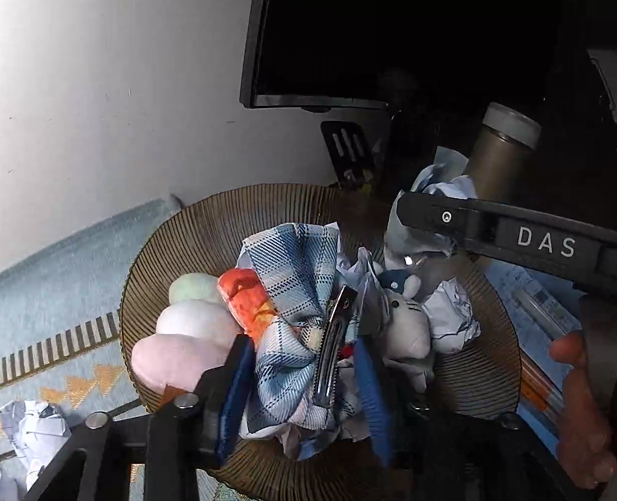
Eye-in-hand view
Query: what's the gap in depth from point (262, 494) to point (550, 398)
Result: About 10.5 cm.
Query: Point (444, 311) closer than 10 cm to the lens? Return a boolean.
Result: False
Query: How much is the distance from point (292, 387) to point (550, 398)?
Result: About 26.1 cm.
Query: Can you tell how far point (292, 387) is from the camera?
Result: About 11.4 cm.
